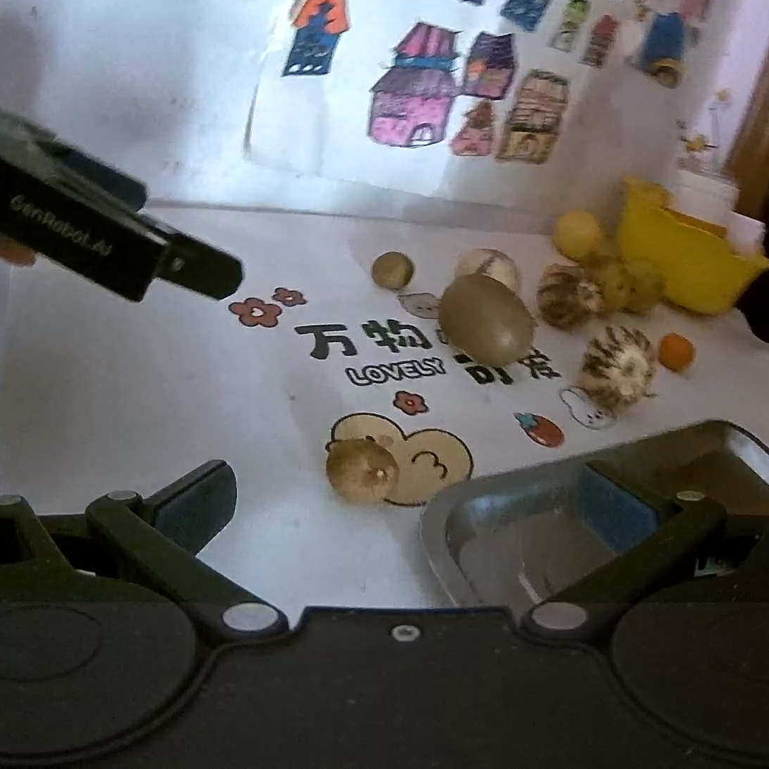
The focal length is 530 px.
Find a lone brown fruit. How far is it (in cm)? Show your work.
Pixel: (361, 471)
Endpoints: (326, 474), (399, 468)
Size in pixels = √((399 - 326)² + (474 - 468)²) = 73 px
True size ≈ 3.0 cm
Distance = focal length × true size / size in pixels = 530 × 3.0 / 73 = 21.8 cm
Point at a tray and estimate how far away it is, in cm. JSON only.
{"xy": [470, 521], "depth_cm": 21.7}
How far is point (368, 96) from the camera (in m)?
0.396
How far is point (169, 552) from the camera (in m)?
0.069
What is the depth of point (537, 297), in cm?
41.7
